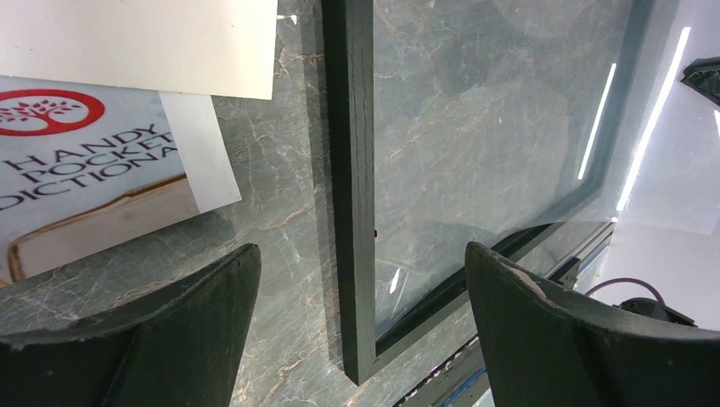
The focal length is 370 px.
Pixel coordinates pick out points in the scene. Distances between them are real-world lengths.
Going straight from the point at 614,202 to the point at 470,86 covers 22in.
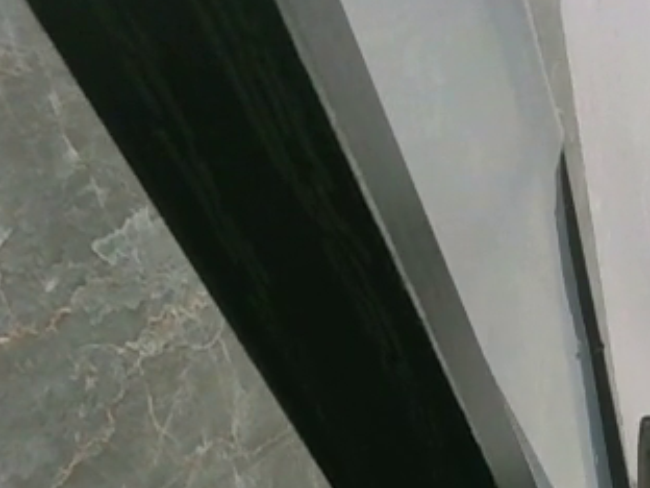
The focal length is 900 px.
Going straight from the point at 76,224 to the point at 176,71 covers 5in.
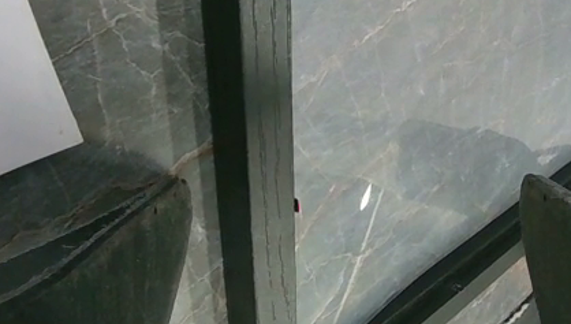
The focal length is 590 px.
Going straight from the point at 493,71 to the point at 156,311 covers 7in.
